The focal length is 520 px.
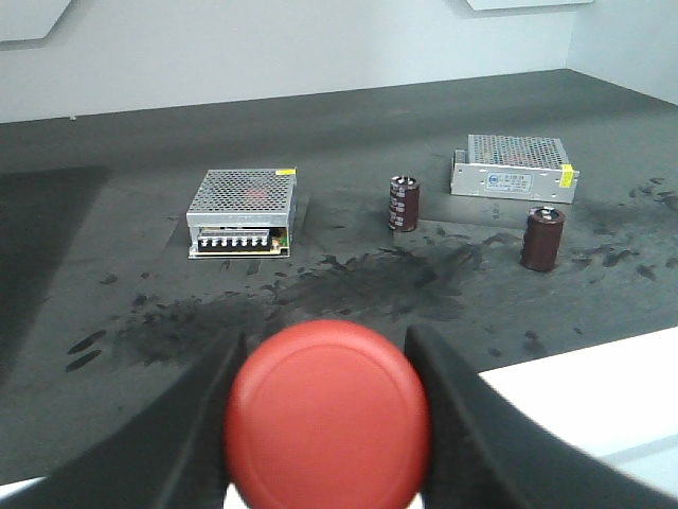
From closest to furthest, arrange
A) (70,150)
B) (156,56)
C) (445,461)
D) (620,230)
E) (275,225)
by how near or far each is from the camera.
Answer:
(445,461), (275,225), (620,230), (70,150), (156,56)

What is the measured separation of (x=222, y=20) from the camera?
0.882m

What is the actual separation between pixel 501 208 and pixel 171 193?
0.379 metres

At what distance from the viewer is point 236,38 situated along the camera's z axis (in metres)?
0.903

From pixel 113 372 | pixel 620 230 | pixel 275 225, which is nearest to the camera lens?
pixel 113 372

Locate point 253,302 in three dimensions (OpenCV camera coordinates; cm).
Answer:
(-6.0, 5.8, 44.0)

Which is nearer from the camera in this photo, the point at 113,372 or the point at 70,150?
the point at 113,372

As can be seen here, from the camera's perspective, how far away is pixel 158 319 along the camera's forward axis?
42.2 centimetres

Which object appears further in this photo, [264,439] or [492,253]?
[492,253]

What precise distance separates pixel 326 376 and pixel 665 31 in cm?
103.6

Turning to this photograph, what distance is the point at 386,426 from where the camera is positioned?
8.6 centimetres

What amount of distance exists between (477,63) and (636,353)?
82.6 cm

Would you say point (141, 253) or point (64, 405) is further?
point (141, 253)

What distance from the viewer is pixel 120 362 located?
1.255ft

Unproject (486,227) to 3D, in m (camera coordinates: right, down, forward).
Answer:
(0.166, -0.006, 0.539)

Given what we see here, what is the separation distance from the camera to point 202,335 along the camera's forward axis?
1.331ft

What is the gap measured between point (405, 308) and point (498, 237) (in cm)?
15.3

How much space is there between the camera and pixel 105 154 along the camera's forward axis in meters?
0.738

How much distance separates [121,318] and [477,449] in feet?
1.316

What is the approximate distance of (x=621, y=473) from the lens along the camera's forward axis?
0.063 meters

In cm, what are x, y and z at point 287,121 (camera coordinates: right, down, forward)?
(-6.0, -18.0, 84.8)

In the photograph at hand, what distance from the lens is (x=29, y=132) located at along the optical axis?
827mm

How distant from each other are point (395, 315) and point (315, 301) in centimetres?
6.8
